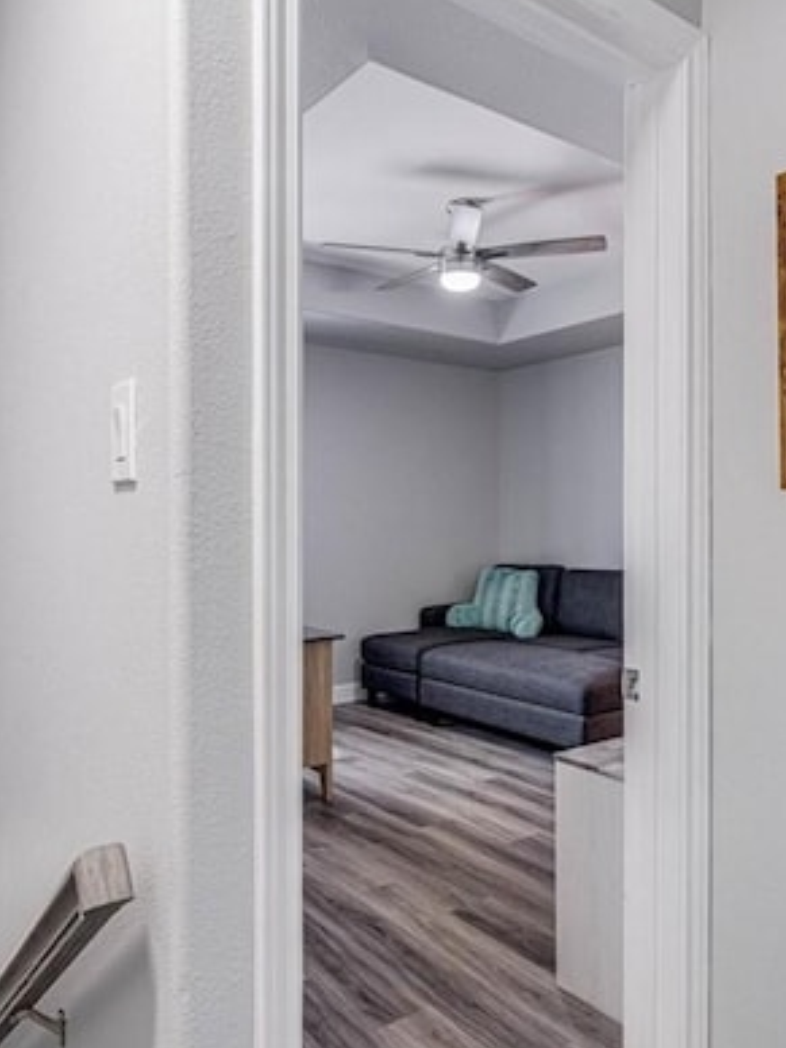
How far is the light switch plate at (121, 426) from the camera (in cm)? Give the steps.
Edges: (123, 380), (123, 488)
True size: about 12.8 cm
Size in pixels = 488 - 380 = 108 px
Focal length: about 890 px
Depth = focal length * true size / size in pixels = 890 * 12.8 / 108 = 105.5 cm
